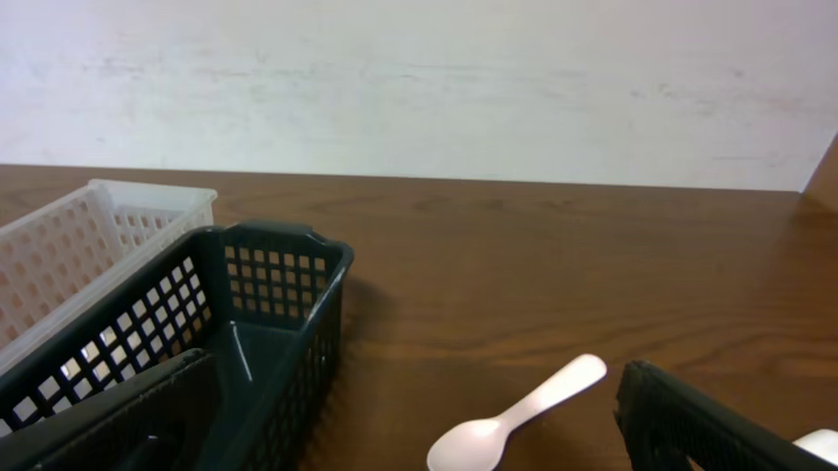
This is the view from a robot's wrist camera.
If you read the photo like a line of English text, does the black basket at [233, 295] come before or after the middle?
before
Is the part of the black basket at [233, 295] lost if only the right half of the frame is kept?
yes
